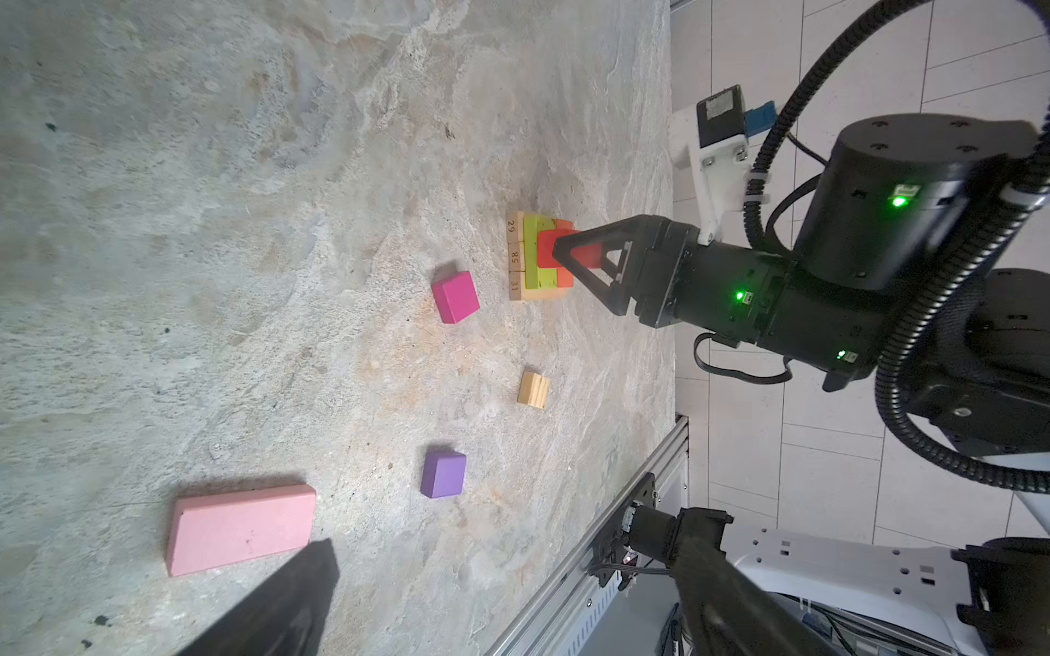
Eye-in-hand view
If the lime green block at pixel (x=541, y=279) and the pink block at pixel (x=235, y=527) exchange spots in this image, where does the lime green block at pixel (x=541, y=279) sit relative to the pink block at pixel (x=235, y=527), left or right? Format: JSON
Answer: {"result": "left"}
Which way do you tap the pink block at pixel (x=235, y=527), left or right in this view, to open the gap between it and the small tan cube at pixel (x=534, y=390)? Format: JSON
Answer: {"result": "left"}
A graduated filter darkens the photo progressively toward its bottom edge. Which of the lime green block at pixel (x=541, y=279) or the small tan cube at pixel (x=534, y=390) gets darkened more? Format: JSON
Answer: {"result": "the small tan cube"}
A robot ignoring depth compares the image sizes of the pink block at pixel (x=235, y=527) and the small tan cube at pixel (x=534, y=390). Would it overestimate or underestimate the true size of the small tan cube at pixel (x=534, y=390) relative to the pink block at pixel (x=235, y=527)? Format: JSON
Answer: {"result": "underestimate"}
